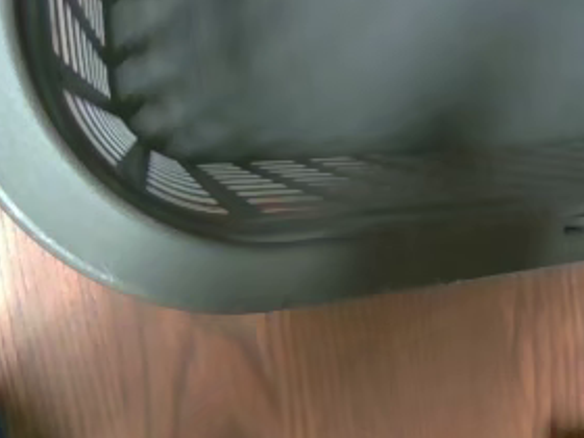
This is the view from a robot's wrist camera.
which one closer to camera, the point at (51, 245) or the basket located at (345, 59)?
The point at (51, 245)
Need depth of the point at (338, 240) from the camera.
178 mm
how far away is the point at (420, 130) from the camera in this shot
443 mm
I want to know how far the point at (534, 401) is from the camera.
520 mm
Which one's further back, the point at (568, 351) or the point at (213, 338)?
The point at (568, 351)
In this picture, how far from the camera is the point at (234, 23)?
407 mm
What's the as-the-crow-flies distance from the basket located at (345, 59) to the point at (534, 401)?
304 mm
